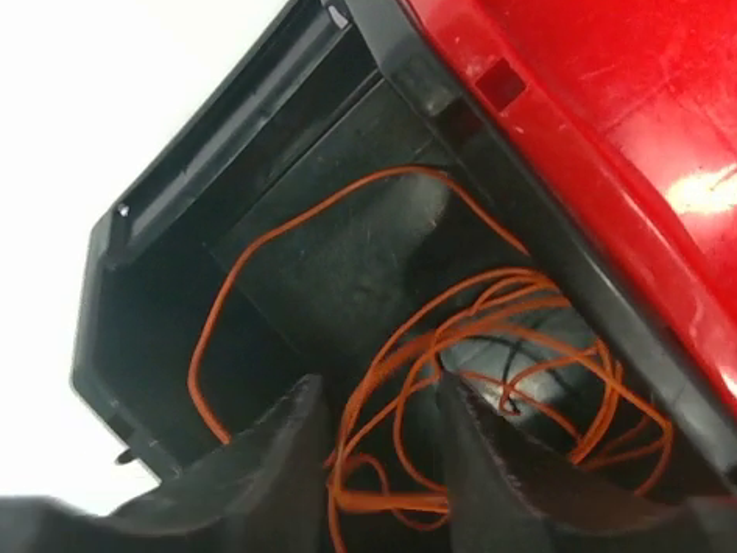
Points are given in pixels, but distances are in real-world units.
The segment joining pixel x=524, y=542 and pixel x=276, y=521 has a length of 3.7 centimetres.
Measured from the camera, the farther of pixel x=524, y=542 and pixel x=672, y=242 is pixel x=672, y=242.
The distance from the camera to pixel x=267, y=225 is 21.2 centimetres.
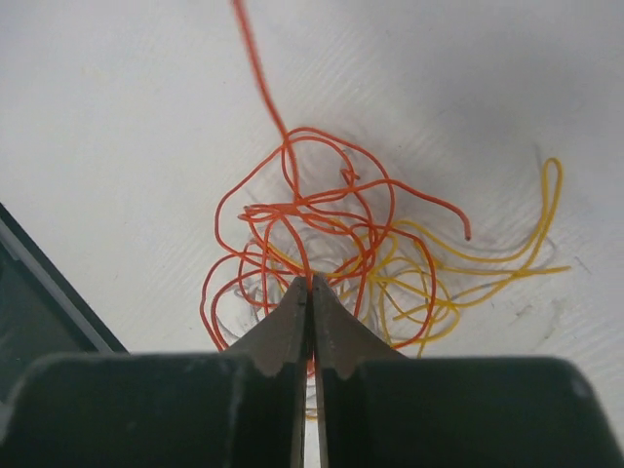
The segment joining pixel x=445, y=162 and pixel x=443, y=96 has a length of 3.1 centimetres.
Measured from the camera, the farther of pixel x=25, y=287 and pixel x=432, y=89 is pixel x=25, y=287.
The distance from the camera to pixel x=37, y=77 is 25.6 centimetres.
